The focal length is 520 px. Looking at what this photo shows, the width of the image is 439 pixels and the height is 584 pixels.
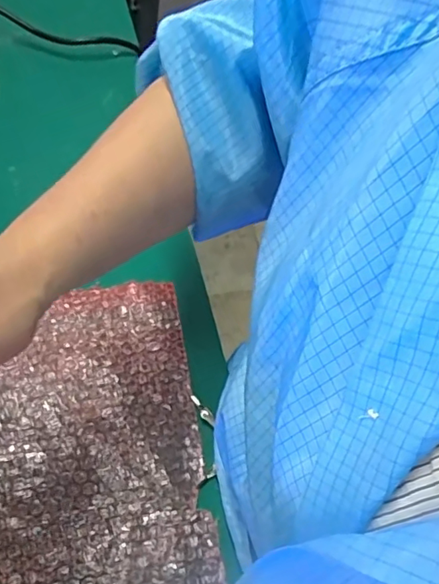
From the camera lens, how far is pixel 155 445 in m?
0.393

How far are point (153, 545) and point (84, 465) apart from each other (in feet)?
0.267

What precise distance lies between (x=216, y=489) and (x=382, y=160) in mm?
276

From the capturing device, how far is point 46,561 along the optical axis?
33.0 centimetres

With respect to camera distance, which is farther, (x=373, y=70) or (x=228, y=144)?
(x=228, y=144)

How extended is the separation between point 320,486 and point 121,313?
0.310 meters

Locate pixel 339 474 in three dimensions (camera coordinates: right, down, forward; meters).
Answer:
(0.042, 0.065, 0.178)

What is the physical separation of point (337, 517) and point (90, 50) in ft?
2.041

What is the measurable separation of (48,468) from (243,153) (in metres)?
0.261

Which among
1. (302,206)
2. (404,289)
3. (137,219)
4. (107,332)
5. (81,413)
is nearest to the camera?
(404,289)

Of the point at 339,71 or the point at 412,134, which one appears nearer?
the point at 412,134

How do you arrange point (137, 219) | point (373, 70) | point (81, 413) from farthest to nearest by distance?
point (81, 413)
point (137, 219)
point (373, 70)

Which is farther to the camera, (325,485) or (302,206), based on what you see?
(302,206)

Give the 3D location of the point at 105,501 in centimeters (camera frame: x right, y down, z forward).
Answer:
(-8.6, 15.9, 36.2)

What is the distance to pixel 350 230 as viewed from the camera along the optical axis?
0.195 metres

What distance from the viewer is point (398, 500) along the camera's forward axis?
0.527ft

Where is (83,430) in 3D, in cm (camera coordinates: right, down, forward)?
(-10.9, 11.2, 39.3)

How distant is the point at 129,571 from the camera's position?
1.100 feet

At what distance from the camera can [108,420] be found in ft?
1.309

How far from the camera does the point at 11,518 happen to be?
34.4cm

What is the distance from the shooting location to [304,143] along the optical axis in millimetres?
247

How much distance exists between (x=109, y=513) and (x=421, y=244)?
29.3cm

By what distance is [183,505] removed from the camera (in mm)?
370
